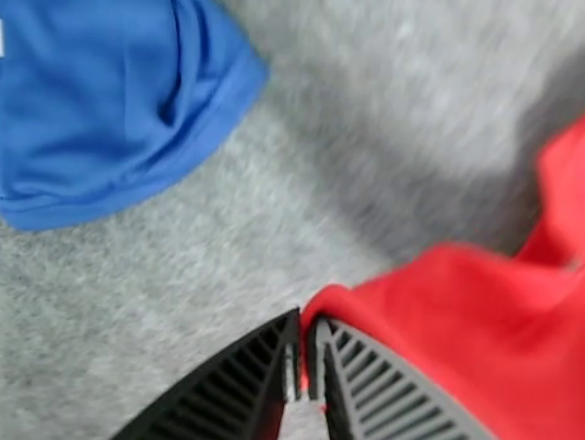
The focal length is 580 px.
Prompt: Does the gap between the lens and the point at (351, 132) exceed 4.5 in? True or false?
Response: True

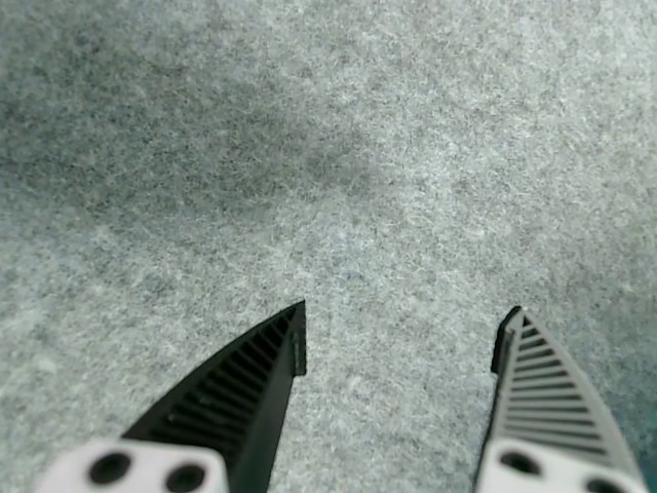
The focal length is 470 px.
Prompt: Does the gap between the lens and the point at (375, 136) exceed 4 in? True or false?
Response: True

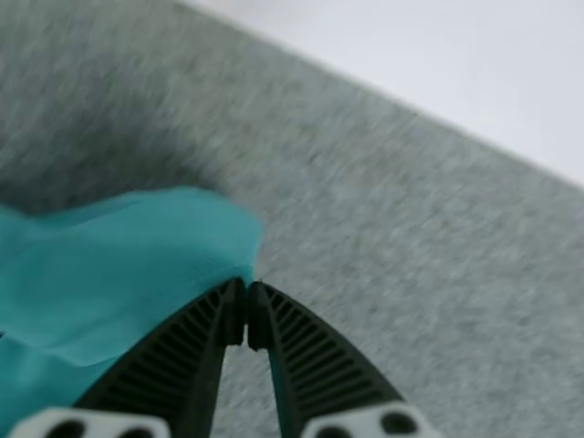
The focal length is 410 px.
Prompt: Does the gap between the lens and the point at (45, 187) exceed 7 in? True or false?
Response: True

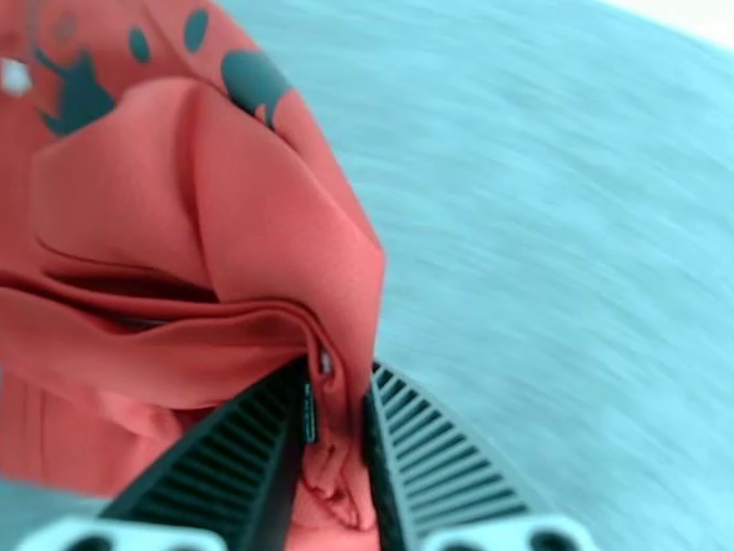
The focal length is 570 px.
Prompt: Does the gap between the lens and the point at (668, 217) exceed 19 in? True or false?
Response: False

